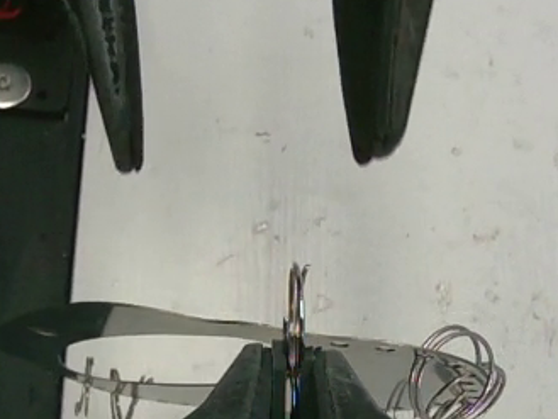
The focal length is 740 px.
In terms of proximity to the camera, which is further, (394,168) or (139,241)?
(394,168)

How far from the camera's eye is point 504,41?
0.53m

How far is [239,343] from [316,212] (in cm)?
9.6

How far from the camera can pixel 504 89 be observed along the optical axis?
51.7 cm

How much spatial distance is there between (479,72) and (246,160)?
18.0 centimetres

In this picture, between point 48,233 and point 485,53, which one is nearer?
point 48,233

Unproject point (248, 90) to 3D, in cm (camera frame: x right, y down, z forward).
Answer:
(-1.9, -7.5, 48.2)

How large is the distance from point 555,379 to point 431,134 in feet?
0.58

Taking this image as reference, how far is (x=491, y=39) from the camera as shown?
52.8cm

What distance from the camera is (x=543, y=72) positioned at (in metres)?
0.53

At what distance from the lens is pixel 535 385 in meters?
0.45

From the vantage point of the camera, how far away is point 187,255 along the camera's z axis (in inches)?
17.28

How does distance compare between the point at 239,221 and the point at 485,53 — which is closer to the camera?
the point at 239,221

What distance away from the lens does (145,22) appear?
0.48 meters

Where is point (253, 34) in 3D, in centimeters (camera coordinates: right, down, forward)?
(-1.6, -11.4, 49.6)

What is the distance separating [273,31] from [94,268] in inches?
7.76

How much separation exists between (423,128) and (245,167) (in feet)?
0.41

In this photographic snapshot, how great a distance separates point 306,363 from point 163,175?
332 mm

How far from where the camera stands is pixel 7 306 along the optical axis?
1.347 ft

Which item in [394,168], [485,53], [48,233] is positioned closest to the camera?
[48,233]

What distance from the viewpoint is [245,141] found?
18.48 inches

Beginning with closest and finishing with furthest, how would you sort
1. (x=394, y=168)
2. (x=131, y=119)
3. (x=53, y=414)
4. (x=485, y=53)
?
1. (x=131, y=119)
2. (x=53, y=414)
3. (x=394, y=168)
4. (x=485, y=53)

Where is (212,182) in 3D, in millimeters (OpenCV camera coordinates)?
(-40, -16, 457)
